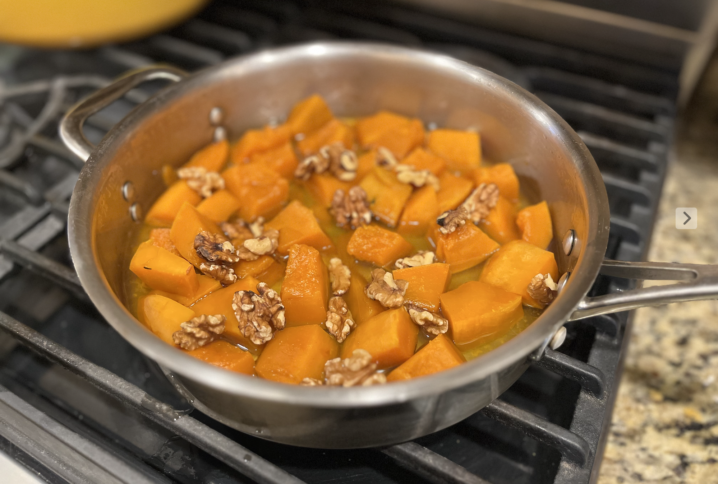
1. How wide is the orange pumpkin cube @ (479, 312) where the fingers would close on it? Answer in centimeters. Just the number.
3.5
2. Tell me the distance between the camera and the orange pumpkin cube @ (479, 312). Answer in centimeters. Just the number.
42.5
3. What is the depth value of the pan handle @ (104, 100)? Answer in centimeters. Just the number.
48.1
